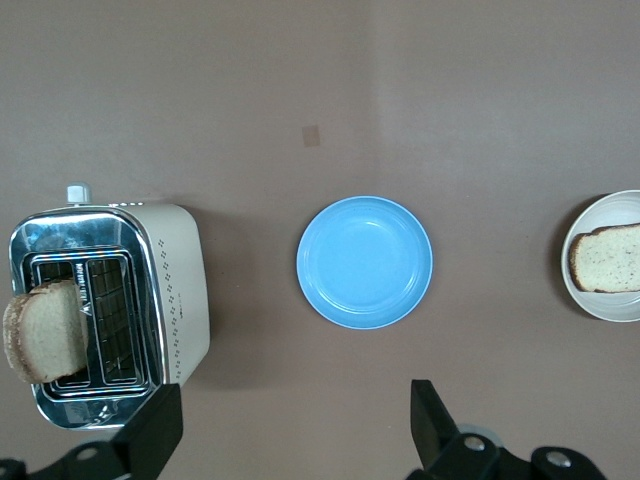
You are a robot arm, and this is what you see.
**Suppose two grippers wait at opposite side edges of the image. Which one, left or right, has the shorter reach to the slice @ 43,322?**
Left

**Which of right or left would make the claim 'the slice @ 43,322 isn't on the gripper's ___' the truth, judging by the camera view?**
Right

